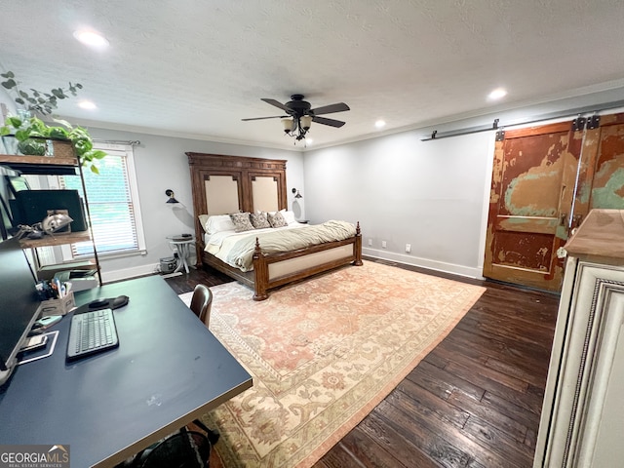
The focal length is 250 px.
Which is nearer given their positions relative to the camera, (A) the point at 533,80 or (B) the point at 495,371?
(B) the point at 495,371

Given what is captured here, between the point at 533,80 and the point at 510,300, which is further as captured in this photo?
the point at 510,300

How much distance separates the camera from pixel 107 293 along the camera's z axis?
1606mm

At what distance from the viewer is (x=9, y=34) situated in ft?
5.38

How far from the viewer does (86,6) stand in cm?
142

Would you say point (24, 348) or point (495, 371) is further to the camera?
point (495, 371)

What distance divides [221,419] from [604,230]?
2037 mm

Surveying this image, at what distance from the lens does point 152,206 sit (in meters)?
4.24

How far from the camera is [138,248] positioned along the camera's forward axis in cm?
419

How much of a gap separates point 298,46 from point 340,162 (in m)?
3.66

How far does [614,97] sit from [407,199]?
250 cm

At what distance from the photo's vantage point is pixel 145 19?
1.55m

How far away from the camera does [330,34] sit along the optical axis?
1.74m

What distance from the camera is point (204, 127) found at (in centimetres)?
407

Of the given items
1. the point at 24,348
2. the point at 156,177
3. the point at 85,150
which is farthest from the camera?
the point at 156,177

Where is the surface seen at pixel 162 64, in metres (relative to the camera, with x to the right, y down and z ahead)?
(-1.27, -1.43, 2.10)

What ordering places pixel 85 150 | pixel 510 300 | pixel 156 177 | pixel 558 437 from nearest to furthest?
pixel 558 437 < pixel 85 150 < pixel 510 300 < pixel 156 177

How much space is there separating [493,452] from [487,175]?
3336mm

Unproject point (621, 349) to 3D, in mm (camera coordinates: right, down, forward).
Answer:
(757, 283, 606)

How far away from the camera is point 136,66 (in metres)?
2.12

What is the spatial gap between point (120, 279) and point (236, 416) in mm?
3624

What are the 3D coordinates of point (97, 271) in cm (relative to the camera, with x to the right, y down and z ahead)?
(-160, 28, 185)

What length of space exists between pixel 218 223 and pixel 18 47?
2991 millimetres
